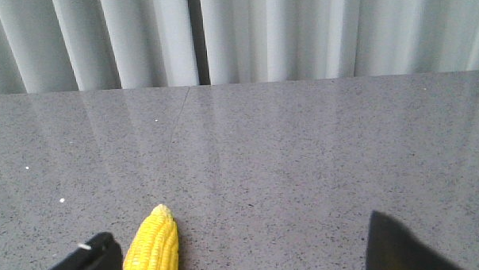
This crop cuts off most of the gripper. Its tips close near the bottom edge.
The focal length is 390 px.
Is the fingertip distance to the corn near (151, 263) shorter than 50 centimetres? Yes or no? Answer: Yes
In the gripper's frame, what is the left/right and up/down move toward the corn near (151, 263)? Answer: Left 7.8 centimetres; down 13.2 centimetres
